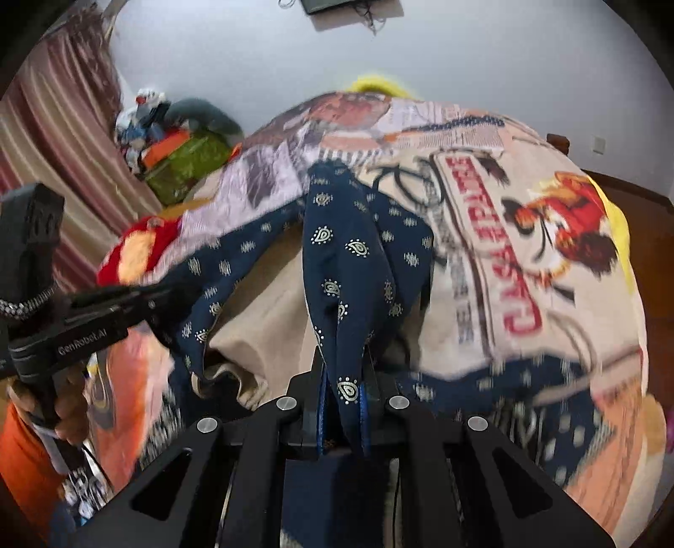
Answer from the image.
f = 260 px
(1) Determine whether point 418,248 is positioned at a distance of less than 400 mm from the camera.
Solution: yes
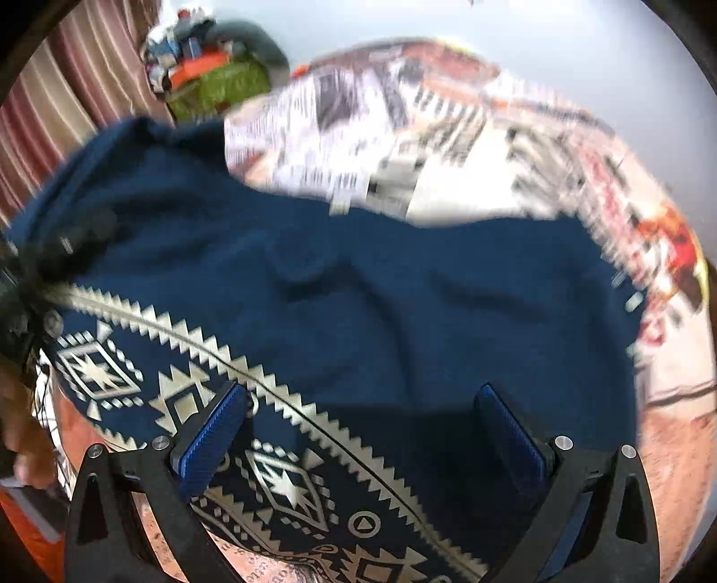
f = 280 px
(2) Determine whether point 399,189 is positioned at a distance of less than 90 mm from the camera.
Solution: no
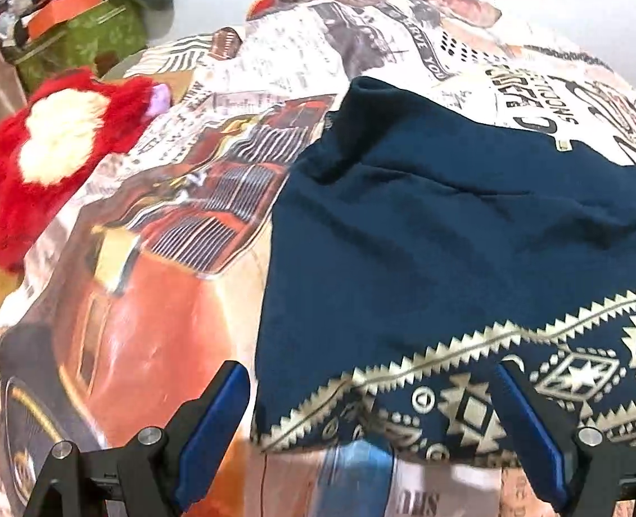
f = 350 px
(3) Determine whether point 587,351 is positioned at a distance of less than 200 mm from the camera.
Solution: yes
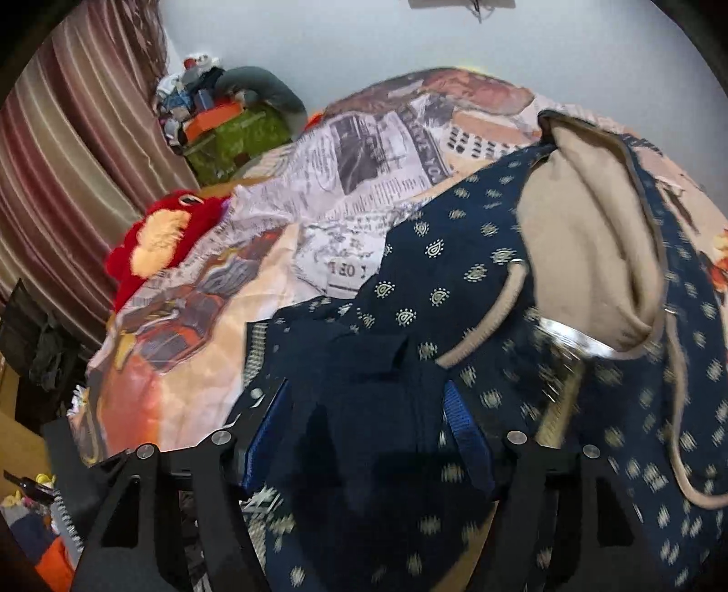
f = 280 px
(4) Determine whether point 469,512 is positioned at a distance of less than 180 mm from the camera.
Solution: yes
